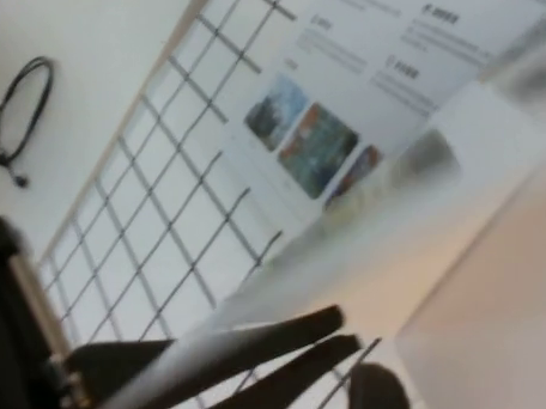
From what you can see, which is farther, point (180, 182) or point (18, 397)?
point (180, 182)

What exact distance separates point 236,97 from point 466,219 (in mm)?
219

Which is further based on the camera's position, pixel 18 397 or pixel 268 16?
pixel 268 16

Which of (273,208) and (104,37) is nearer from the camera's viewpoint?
(273,208)

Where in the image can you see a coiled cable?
(14,111)

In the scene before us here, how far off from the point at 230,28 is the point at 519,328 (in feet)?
1.080

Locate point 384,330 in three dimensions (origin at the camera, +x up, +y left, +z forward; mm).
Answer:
(-57, -50, 328)

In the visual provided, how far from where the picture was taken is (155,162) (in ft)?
1.758

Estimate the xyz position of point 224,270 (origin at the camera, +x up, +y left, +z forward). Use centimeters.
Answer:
(-3.9, 2.9, 42.8)

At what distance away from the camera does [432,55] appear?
0.349 m

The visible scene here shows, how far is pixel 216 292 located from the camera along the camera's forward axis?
42.6 centimetres

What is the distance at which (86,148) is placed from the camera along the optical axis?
63.1 centimetres

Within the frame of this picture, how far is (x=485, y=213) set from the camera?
30.9cm

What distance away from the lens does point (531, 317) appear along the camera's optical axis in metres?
0.275

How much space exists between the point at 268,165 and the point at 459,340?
0.529 feet

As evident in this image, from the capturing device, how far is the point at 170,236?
48.4 cm

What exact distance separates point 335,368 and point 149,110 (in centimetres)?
30.5

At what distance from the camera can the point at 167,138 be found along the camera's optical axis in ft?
1.760
